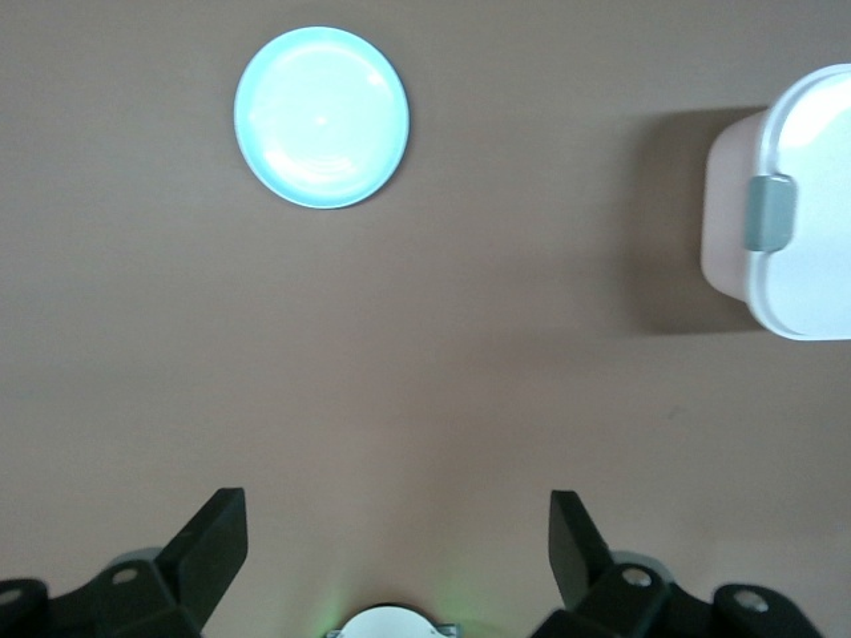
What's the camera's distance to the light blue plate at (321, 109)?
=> 22.1 in from the camera.
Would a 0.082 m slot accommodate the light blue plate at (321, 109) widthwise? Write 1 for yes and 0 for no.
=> 0
